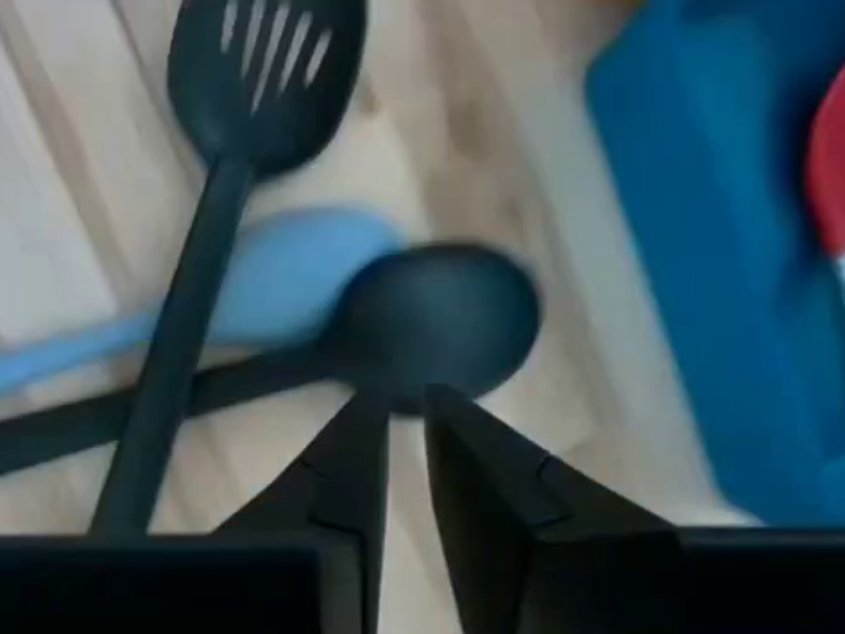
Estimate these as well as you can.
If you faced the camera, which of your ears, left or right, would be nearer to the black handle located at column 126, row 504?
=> right
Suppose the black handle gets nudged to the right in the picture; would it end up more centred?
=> yes
